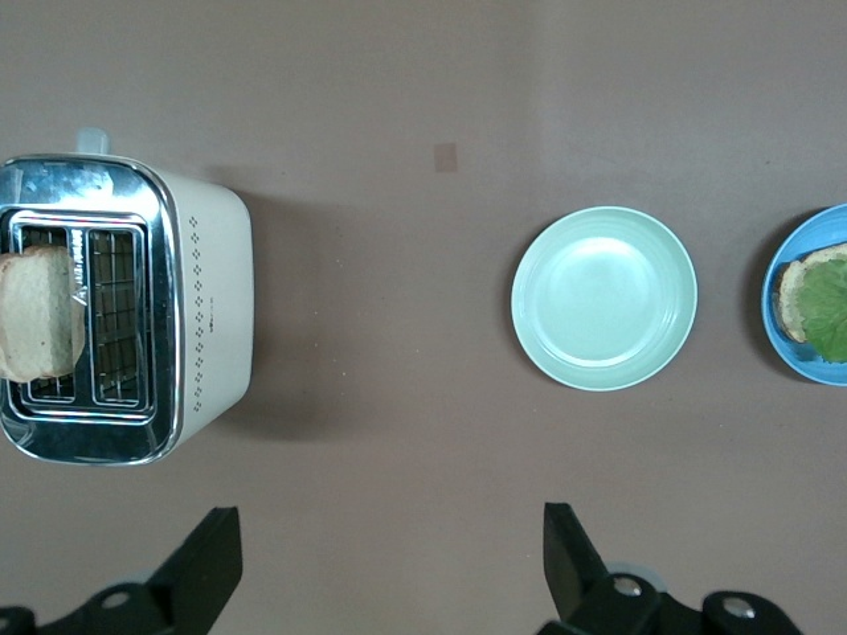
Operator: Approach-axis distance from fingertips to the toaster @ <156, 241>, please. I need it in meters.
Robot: 0.234
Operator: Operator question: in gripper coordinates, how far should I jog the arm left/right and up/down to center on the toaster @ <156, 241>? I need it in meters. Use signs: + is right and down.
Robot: (-0.196, -0.104)
